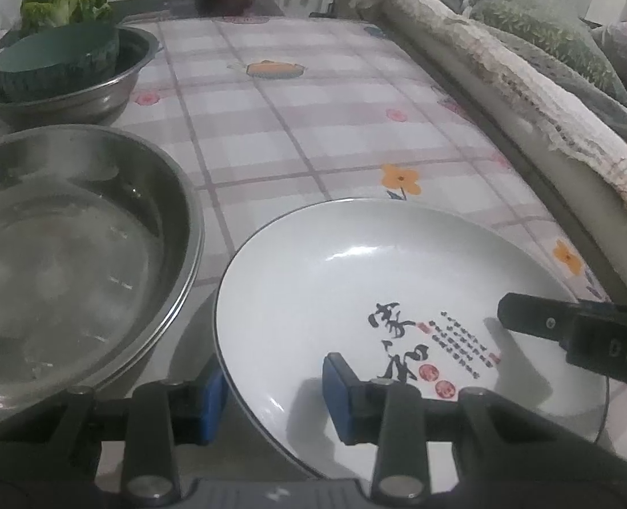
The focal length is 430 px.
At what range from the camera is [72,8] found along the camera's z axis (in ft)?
1.69

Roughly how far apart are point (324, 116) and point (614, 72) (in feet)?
1.70

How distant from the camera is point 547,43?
0.48 metres

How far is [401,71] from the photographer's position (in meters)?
0.46

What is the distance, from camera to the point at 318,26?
1.748 ft

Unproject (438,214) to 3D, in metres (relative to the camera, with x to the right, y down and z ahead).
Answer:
(0.071, -0.022, 0.233)

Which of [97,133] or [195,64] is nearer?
[97,133]

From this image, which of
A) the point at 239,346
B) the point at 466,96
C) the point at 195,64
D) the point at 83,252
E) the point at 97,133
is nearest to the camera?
the point at 239,346

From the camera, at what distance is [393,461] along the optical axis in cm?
6.8

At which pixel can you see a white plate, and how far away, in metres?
(386,273), 0.221 metres

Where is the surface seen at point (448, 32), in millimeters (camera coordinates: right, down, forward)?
(184, -291, 487)

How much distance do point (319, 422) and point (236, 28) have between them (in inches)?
19.58

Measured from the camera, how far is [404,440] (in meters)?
0.07

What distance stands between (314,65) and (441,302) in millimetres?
320

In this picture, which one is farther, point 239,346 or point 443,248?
point 443,248

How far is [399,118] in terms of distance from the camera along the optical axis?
14.81 inches

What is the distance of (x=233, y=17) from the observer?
1.696 ft

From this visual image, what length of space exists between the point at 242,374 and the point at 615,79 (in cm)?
67.4

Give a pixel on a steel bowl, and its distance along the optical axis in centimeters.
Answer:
[66, 97], 24.7 centimeters
